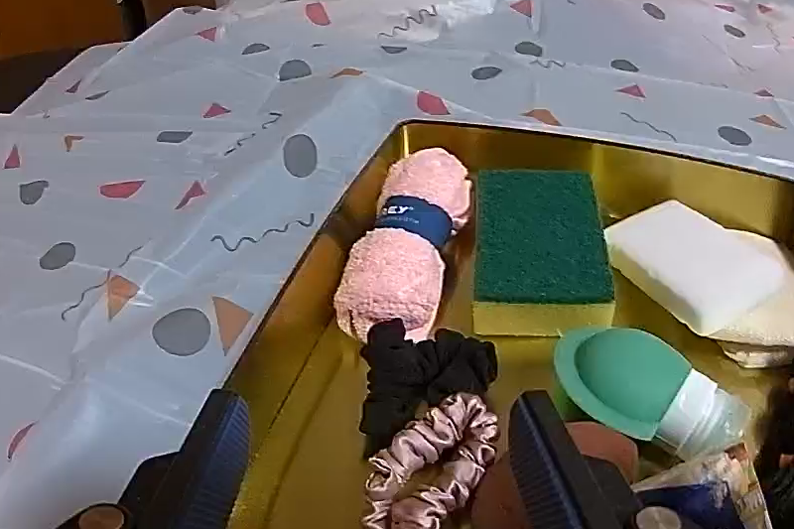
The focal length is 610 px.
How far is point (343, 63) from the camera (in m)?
0.538
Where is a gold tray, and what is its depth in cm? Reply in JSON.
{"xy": [300, 377], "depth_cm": 29.2}
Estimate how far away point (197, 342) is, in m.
0.303
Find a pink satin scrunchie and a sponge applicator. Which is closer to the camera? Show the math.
Pink satin scrunchie: at (399, 525), depth ~ 20.7 cm
Sponge applicator: at (542, 274), depth ~ 28.7 cm
Comparison: 20.7 < 28.7
Closer: pink satin scrunchie
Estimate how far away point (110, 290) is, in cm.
33.9
